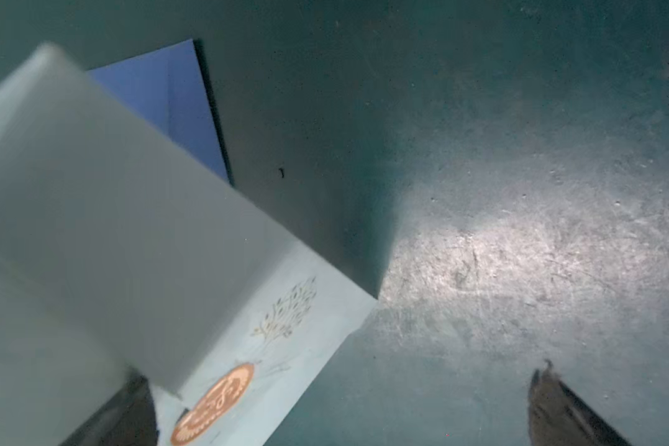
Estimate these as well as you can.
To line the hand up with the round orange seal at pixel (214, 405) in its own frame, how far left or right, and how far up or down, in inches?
Left 1.5 in / down 1.4 in.
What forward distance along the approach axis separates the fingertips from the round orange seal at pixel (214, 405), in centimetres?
2.5 cm.
